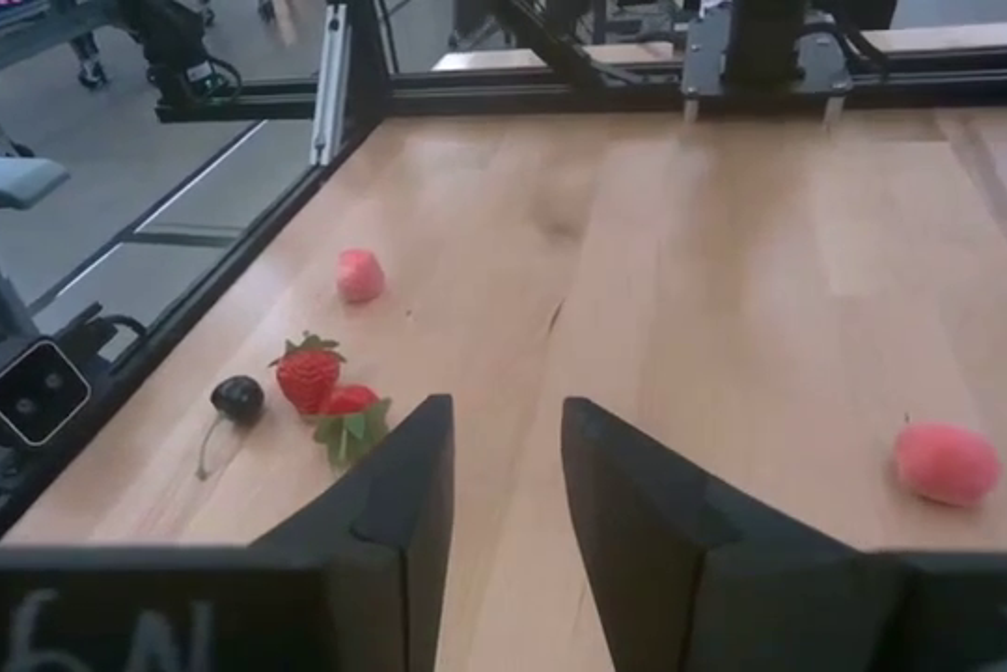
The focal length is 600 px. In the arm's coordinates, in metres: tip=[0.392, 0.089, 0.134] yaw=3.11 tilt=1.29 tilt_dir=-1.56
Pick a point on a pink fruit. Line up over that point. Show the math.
Pink fruit: pixel (358, 271)
Spot straight below the gripper: below the picture
Error right in the picture ≈ -0.087 m
Error up in the picture ≈ 0.253 m
Picture right, in the arm's axes = (cos(yaw), sin(yaw)) = (cos(3.11), sin(3.11)) = (-1.000, 0.032)
Picture up, in the arm's axes = (-sin(yaw), cos(yaw)) = (-0.032, -1.000)
Move = error right × picture right + error up × picture up = -0.087 × (-1.000, 0.032) + 0.253 × (-0.032, -1.000) = (0.079, -0.256) m
Goal = tip + move = (0.392, 0.089) + (0.079, -0.256) = (0.471, -0.167) m
Length of the move = √(0.079² + (-0.256)²) = 0.268 m
Lined up already (within 0.02 m)? 0.268 ≥ 0.02, so no
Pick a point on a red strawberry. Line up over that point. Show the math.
Red strawberry: pixel (310, 363)
Spot straight below the gripper: below the picture
Error right in the picture ≈ -0.099 m
Error up in the picture ≈ 0.160 m
Picture right, in the arm's axes = (cos(yaw), sin(yaw)) = (cos(3.11), sin(3.11)) = (-1.000, 0.032)
Picture up, in the arm's axes = (-sin(yaw), cos(yaw)) = (-0.032, -1.000)
Move = error right × picture right + error up × picture up = -0.099 × (-1.000, 0.032) + 0.160 × (-0.032, -1.000) = (0.094, -0.163) m
Goal = tip + move = (0.392, 0.089) + (0.094, -0.163) = (0.486, -0.074) m
Length of the move = √(0.094² + (-0.163)²) = 0.188 m
Lined up already (within 0.02 m)? 0.188 ≥ 0.02, so no
